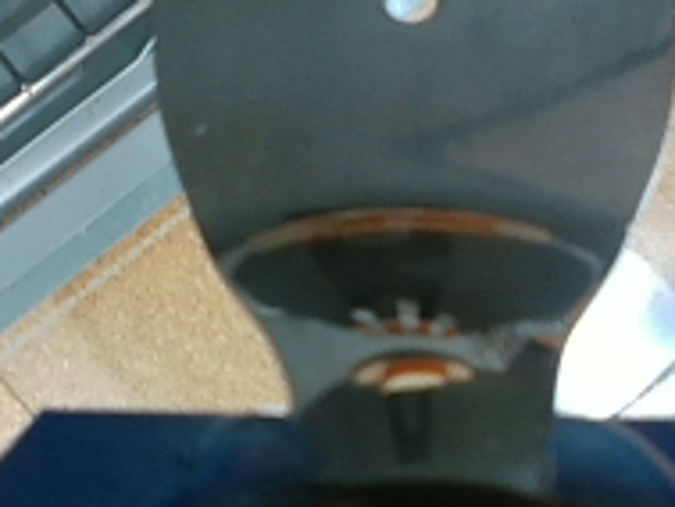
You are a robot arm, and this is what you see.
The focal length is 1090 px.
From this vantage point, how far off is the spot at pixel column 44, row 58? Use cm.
24.6
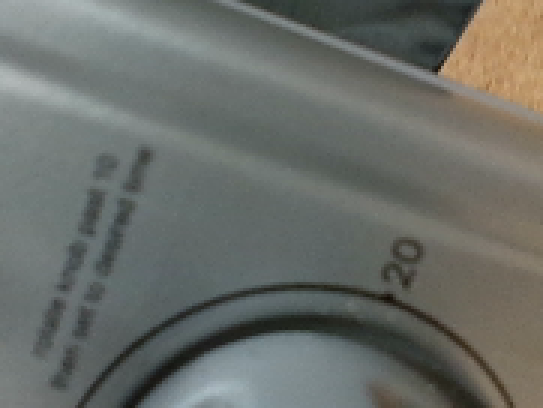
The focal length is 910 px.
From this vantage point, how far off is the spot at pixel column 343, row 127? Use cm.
7.5
